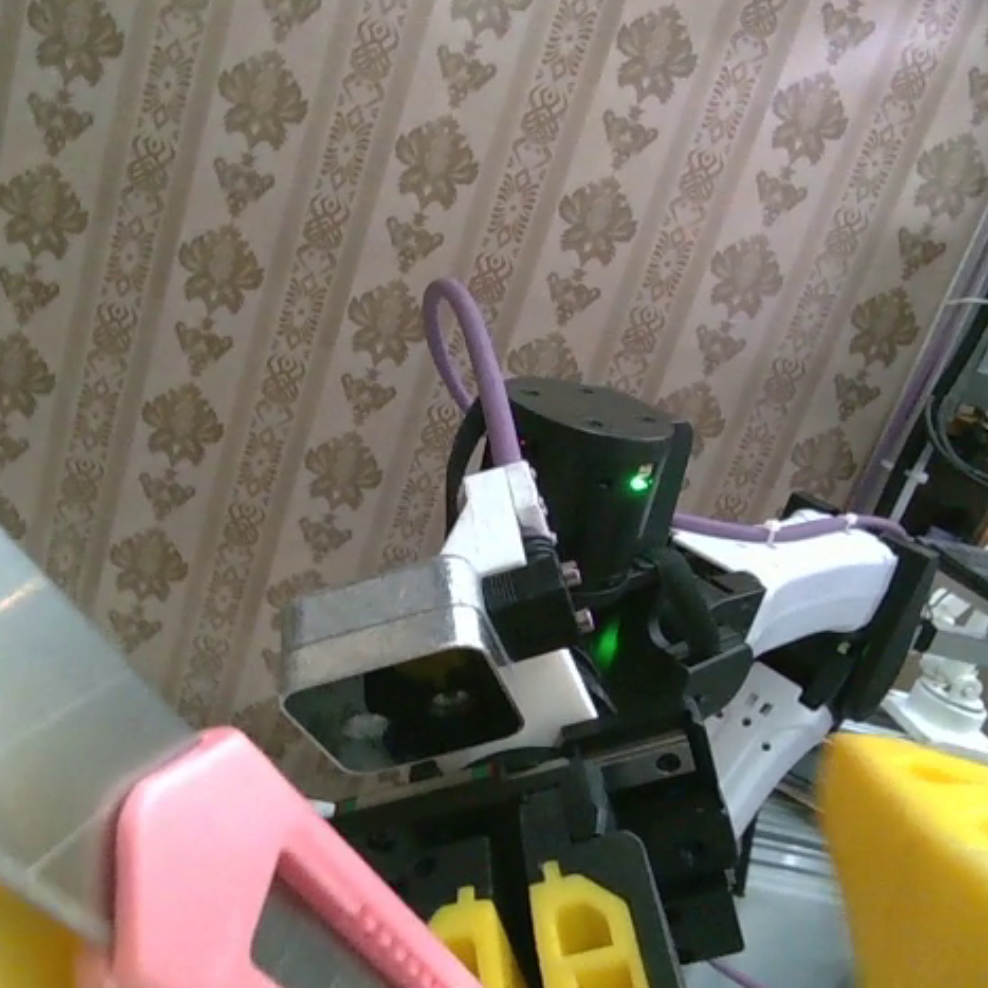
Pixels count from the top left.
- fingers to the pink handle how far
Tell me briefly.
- That's about 3.8 cm.
